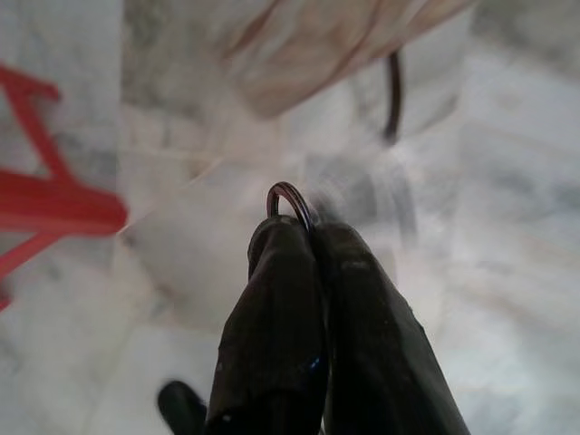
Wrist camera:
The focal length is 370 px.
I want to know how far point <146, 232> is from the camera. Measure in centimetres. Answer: 69.3 centimetres.
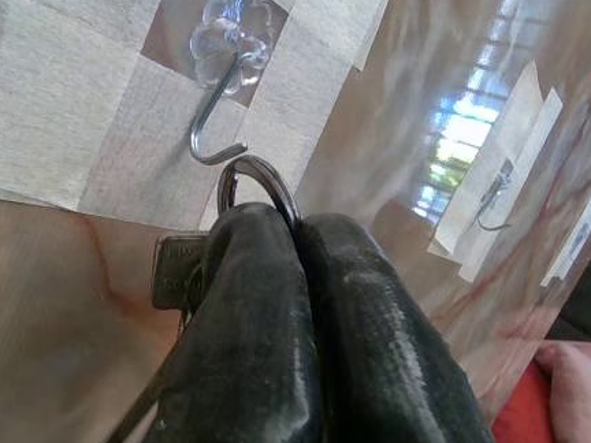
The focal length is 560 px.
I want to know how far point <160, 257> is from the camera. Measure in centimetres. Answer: 13.1 centimetres.
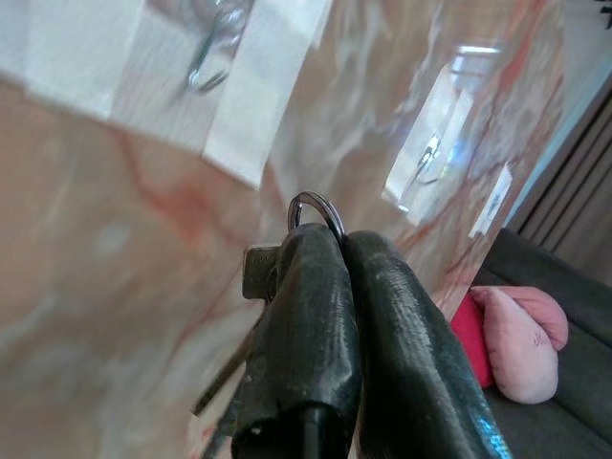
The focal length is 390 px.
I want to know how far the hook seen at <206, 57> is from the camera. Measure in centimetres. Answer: 12.7 centimetres.
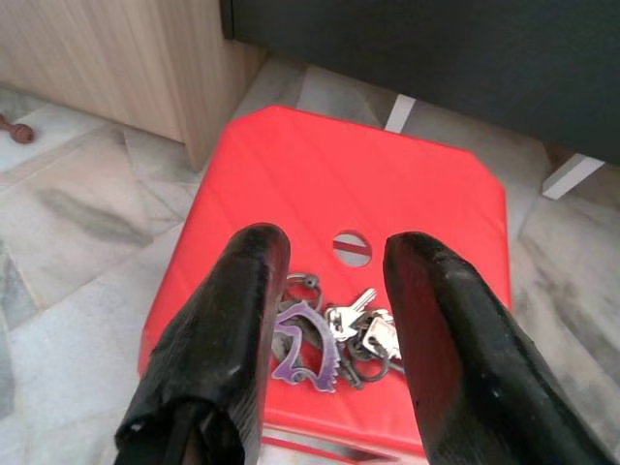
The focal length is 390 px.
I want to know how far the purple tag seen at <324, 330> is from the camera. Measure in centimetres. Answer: 25.8 centimetres.
